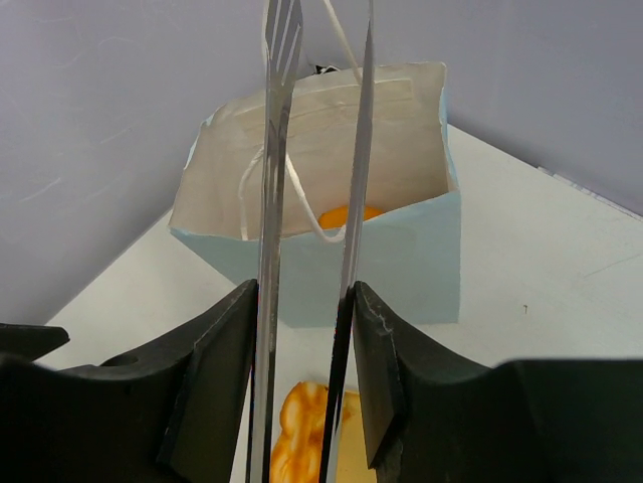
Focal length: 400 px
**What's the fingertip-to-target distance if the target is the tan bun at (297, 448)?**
Roughly 327 mm.

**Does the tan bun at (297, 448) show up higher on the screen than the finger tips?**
No.

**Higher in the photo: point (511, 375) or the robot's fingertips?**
The robot's fingertips.

